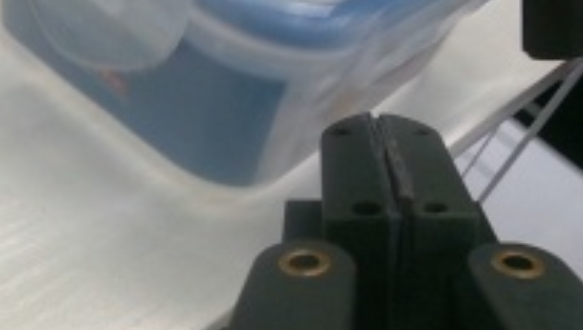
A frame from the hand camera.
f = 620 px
I'd like the distance from the camera to the spot at pixel (538, 231). Use centimetres. Write numbers in words.

Forty-nine centimetres

From the camera, how far is the spot at pixel (383, 262)? Use centimetres. Write numbers in words.

Nine centimetres

what depth is the spot at pixel (417, 245) at
Use centimetres. Write numbers in words.

Eight centimetres

Check whether the distance from the camera to the spot at pixel (282, 299) exceeds 4 centimetres.

Yes

How far is the spot at pixel (400, 305) from me, looking through this camera? Use centimetres. Write numbers in words.

Nine centimetres

